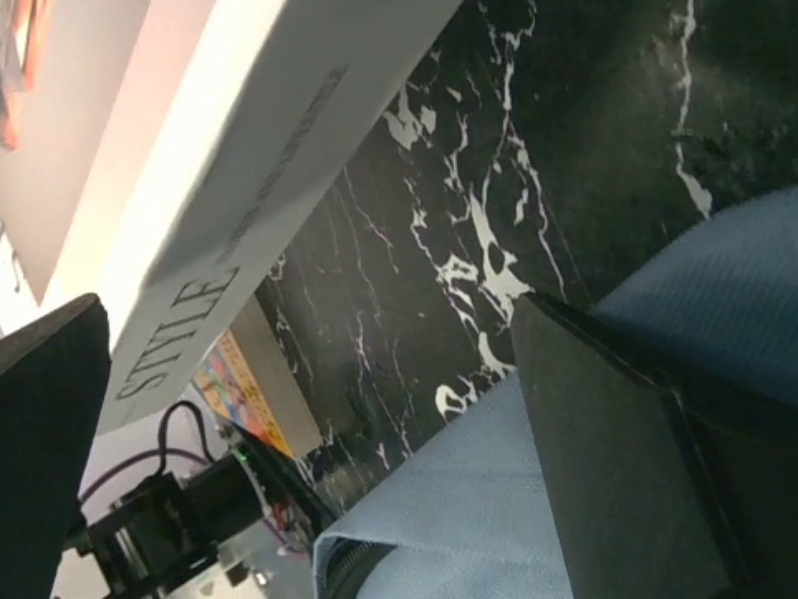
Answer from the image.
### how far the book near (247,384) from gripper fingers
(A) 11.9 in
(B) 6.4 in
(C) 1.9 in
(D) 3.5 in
A

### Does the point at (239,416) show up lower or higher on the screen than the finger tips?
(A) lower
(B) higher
A

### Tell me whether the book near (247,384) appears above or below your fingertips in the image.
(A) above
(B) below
B

